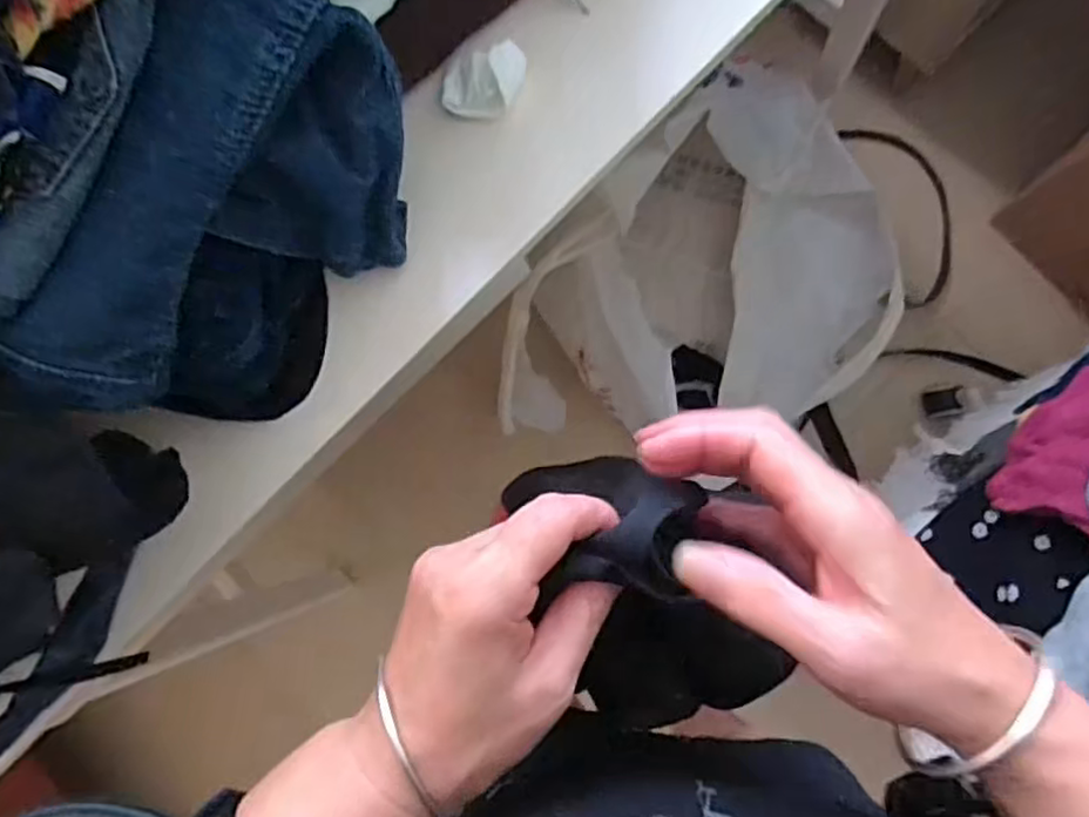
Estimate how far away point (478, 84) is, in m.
0.467
